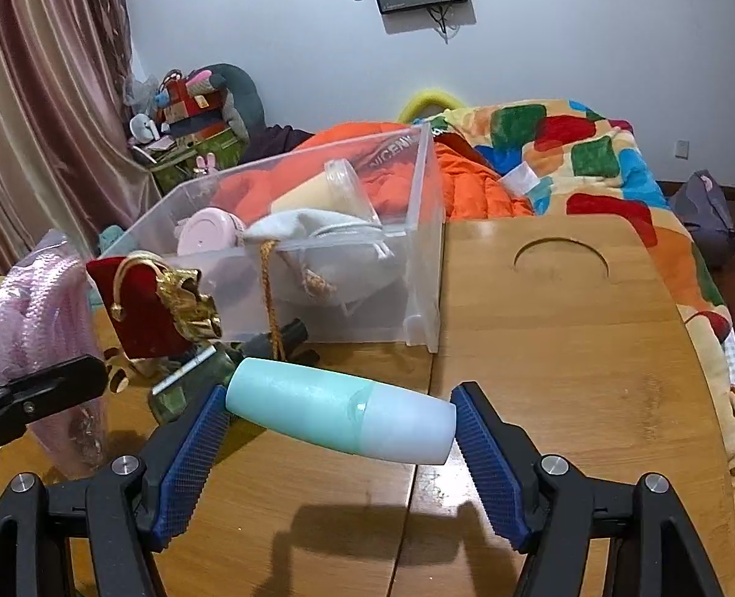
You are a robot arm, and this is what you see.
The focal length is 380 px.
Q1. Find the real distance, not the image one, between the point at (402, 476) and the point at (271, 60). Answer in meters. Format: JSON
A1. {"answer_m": 2.038}

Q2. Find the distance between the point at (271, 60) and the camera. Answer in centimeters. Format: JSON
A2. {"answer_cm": 164.5}

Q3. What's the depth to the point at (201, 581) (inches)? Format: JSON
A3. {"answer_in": 4.9}

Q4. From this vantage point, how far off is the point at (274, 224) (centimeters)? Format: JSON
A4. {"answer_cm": 18.9}

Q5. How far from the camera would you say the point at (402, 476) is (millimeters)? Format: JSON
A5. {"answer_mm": 155}

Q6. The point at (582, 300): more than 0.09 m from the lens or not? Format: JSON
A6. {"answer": true}

